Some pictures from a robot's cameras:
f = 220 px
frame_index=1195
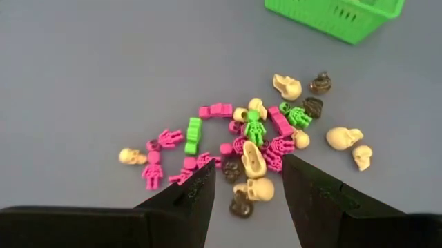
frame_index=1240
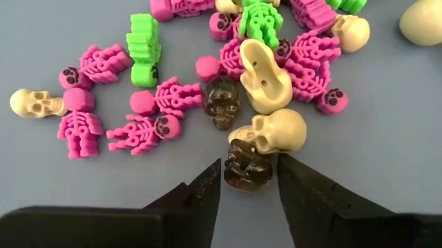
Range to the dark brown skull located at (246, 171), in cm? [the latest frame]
9.5 cm
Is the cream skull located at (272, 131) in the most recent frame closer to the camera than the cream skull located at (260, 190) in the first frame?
yes
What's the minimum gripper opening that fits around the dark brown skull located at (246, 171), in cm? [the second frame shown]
2.1 cm
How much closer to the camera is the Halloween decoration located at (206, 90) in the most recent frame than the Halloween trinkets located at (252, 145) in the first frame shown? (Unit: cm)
9.3 cm
